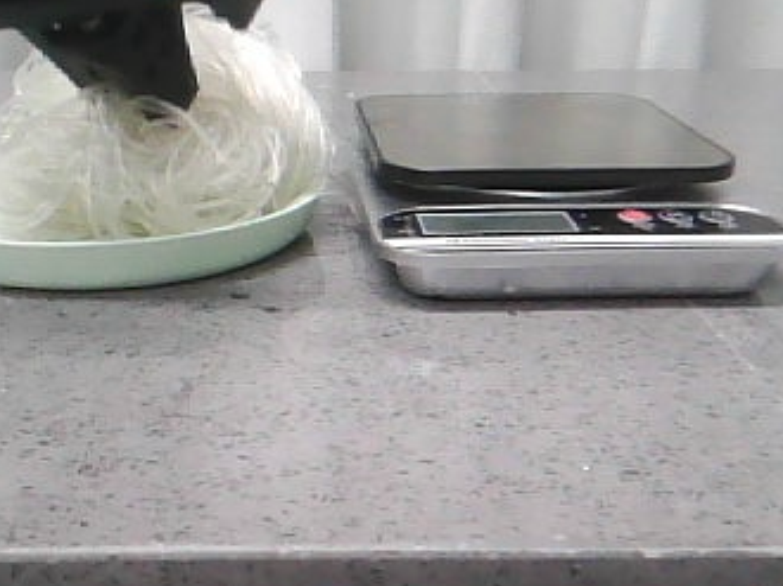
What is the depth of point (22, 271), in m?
0.397
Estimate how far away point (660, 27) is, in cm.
83.8
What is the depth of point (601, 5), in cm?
89.7
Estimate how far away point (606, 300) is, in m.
0.395
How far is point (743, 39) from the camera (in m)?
0.908
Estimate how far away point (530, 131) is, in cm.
89.6
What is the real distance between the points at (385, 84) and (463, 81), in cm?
9.4
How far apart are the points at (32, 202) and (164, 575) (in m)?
0.217
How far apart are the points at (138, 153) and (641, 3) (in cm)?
56.8
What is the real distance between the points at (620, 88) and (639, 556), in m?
0.716
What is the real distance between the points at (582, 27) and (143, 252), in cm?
62.1
